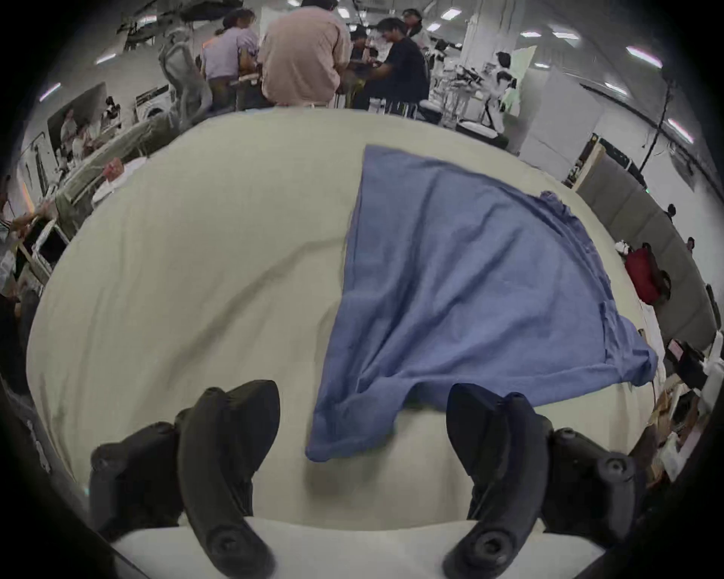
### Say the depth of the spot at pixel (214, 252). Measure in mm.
199 millimeters.

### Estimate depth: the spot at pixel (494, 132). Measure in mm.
1943 millimeters.

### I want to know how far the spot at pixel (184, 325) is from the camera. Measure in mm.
148 millimeters.

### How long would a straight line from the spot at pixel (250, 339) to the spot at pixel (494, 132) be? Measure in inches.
129.7 inches.

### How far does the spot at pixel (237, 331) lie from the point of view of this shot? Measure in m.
0.154 meters.

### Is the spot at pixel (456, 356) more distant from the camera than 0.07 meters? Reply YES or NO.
YES.

